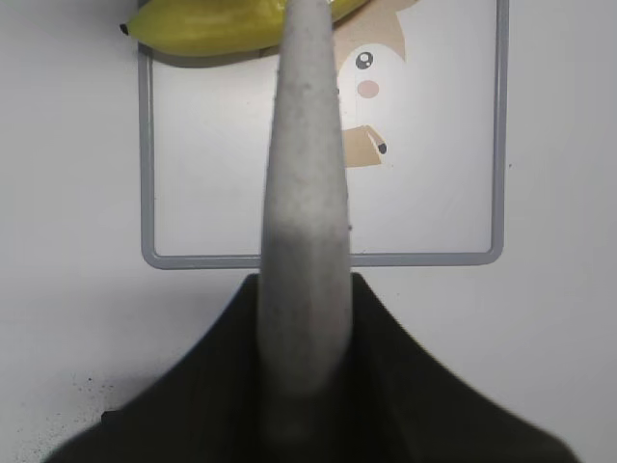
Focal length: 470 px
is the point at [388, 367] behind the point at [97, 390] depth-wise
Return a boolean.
False
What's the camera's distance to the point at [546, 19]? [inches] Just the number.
11.5
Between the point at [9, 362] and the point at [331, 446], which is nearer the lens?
point at [331, 446]
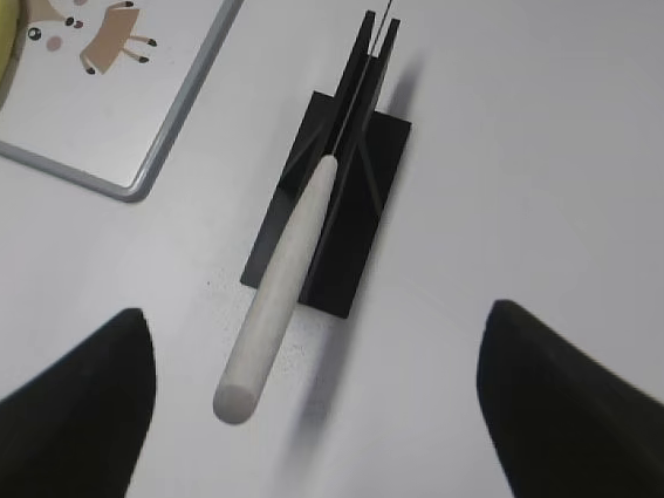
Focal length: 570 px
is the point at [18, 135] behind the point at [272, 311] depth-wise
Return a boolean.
True
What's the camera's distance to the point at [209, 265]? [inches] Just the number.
15.8
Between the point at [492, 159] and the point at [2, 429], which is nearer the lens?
point at [2, 429]
